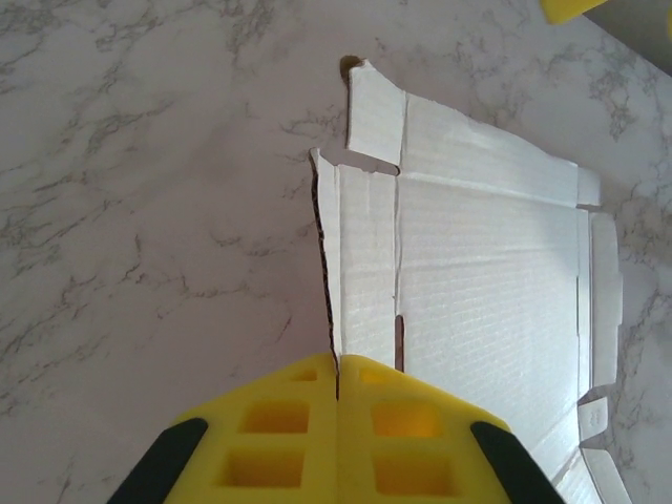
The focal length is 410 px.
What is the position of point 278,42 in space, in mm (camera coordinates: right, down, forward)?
(-45, -169, 332)

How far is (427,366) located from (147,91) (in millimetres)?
257

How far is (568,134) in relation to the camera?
404mm

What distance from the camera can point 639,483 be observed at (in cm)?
27.8

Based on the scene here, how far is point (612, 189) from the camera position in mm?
392

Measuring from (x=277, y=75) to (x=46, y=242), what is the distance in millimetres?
198

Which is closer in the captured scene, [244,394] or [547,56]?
[244,394]

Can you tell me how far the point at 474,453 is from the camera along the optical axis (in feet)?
0.185

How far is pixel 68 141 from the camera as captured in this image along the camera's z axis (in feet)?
0.813

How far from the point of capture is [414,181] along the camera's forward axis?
0.134 m

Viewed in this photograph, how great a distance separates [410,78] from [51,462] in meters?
0.364

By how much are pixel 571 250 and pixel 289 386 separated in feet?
0.748

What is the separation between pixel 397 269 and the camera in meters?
0.128

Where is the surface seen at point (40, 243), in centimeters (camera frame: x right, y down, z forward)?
(-16.0, -0.4, 22.1)

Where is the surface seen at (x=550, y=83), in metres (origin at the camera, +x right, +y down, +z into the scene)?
(0.228, -0.176, 0.429)

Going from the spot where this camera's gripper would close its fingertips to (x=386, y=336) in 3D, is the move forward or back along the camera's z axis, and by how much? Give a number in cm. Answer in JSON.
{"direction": "forward", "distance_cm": 2.9}

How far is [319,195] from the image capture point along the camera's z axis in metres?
0.101

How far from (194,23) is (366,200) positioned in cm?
27.8

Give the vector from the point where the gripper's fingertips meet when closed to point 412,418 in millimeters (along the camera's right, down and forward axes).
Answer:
(13, 0, -24)

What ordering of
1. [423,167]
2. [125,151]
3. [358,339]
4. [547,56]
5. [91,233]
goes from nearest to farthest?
[358,339] → [423,167] → [91,233] → [125,151] → [547,56]

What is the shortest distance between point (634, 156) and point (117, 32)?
0.491 metres

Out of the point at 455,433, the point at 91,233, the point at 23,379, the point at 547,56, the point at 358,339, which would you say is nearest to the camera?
the point at 455,433

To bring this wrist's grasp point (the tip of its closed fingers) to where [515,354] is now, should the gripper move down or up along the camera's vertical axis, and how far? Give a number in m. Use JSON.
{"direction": "down", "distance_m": 0.019}

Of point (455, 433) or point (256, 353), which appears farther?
point (256, 353)

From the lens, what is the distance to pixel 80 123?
0.254m

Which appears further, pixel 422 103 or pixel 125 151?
pixel 125 151

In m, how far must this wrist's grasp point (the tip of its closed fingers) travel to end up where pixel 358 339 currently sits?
0.020
